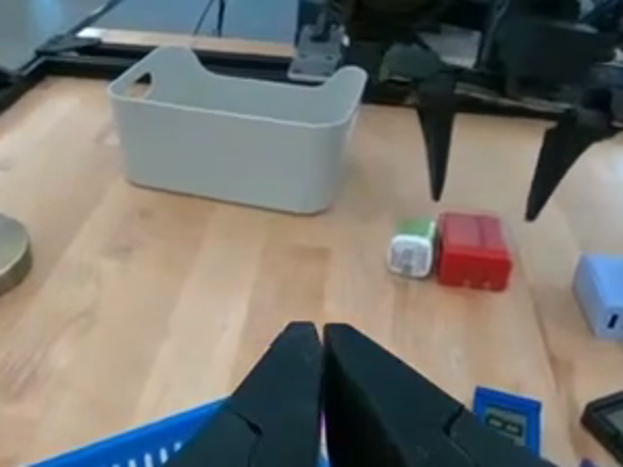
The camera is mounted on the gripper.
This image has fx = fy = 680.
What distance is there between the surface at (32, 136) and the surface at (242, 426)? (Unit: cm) 62.5
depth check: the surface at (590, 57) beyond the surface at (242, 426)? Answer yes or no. Yes.
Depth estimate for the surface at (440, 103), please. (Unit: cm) 46.1
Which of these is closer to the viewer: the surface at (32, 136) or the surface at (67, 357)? surface at (67, 357)
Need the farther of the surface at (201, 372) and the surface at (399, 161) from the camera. surface at (399, 161)
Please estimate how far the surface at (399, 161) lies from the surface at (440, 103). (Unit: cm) 17.9
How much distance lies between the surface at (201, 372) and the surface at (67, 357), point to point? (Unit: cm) 8.1
